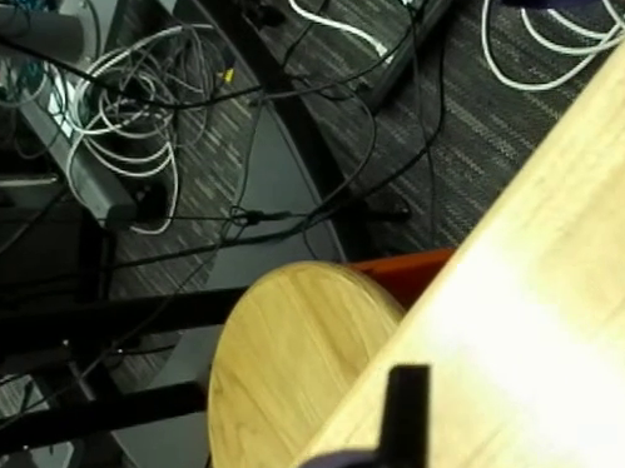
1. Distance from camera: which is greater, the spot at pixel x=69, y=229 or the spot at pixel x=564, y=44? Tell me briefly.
Probably the spot at pixel x=69, y=229.
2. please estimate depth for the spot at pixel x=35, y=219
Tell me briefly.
I'd say 2.19 metres.
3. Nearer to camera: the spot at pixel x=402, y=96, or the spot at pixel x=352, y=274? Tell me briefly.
Should be the spot at pixel x=352, y=274.
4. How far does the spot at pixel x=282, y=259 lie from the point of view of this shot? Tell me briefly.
Approximately 1.58 metres.
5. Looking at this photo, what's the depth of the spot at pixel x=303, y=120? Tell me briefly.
It's roughly 1.60 metres from the lens.
